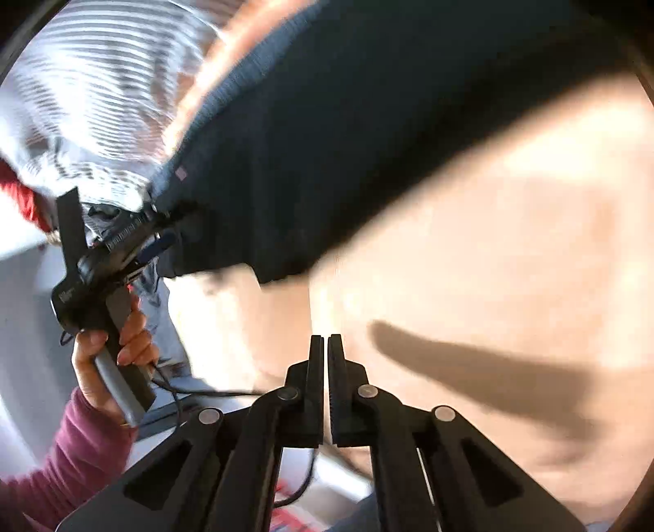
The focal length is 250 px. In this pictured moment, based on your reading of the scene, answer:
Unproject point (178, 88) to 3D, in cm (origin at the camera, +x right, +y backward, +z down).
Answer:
(-19.7, -22.7, -25.5)

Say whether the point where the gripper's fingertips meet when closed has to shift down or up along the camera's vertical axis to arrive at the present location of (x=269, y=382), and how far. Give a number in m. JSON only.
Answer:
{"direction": "down", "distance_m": 0.076}

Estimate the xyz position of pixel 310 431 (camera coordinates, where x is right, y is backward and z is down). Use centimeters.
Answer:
(-0.4, -6.3, 4.4)

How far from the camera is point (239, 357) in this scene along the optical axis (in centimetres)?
28.2

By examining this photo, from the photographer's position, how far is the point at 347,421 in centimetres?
6.5

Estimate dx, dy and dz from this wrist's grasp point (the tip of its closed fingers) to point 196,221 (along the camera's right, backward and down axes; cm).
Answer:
(-14.1, -11.8, -9.8)

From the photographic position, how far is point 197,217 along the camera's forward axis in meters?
0.245

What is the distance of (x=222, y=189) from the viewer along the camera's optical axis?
207mm

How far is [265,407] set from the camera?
65 millimetres

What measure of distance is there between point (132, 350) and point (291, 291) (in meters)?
0.139

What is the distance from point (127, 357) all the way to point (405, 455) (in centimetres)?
19.6

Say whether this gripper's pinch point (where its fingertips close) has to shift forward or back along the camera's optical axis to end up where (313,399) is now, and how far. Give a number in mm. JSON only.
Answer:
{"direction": "back", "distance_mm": 54}

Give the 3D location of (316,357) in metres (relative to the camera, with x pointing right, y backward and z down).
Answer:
(-0.003, -0.099, 0.032)

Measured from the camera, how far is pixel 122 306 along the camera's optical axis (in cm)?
15.5

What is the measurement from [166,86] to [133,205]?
1.391 feet

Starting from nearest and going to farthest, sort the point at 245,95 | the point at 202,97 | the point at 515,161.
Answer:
1. the point at 515,161
2. the point at 245,95
3. the point at 202,97

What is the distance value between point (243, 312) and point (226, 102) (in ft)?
0.706

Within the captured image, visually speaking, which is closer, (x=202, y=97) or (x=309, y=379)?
(x=309, y=379)

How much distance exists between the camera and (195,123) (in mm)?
226

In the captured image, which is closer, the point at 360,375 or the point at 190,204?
the point at 360,375

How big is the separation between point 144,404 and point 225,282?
6.14 inches

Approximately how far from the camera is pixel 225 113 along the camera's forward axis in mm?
193

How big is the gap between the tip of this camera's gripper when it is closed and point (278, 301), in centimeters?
9.1

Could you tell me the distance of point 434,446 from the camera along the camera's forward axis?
2.10 inches

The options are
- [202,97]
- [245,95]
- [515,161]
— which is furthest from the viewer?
[202,97]

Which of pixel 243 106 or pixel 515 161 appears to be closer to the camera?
pixel 515 161
